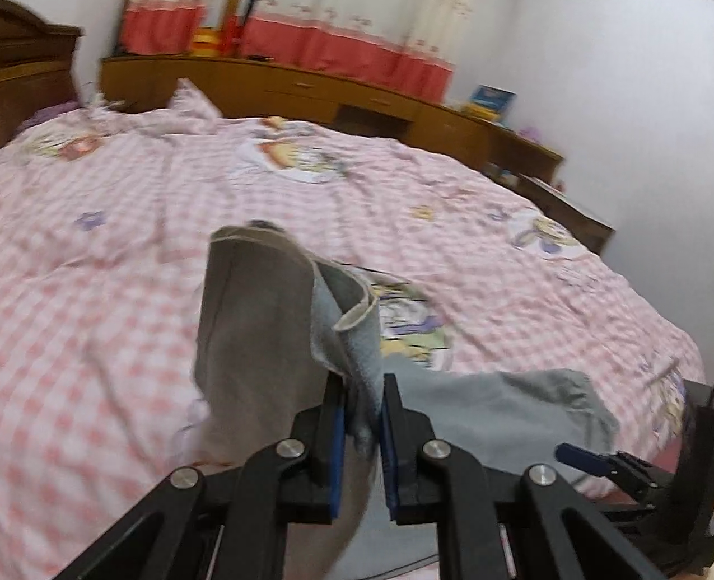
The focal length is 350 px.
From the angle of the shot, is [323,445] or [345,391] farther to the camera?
[345,391]

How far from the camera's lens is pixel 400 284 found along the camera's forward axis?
0.507 m

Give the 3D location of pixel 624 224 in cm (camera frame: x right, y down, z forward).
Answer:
(161.6, -40.0, 158.6)

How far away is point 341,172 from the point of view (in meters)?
0.821

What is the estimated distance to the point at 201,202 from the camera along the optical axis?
537 mm

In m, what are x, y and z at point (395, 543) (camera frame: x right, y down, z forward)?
(0.031, 0.204, 0.221)

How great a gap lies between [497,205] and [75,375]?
995 mm

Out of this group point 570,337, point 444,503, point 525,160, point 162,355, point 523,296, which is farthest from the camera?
point 525,160

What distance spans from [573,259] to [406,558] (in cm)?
76.9

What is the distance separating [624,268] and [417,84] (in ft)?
6.975

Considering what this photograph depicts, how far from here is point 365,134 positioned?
2.348 m

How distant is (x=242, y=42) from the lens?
6.197 ft

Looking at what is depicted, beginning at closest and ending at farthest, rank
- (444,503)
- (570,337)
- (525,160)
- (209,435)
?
(444,503) < (209,435) < (570,337) < (525,160)

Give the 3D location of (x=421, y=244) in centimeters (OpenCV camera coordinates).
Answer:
(12.6, -8.8, 65.9)

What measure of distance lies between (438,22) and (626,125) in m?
1.712

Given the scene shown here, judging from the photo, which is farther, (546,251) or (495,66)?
(495,66)

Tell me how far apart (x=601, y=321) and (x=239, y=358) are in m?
0.720

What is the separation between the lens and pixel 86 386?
0.236 meters

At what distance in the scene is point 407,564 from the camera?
209 mm

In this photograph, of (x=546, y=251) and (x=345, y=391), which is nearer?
(x=345, y=391)

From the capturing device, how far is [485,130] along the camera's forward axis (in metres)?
2.262

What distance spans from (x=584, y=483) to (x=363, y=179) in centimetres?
74.1

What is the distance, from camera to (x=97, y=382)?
0.804 ft
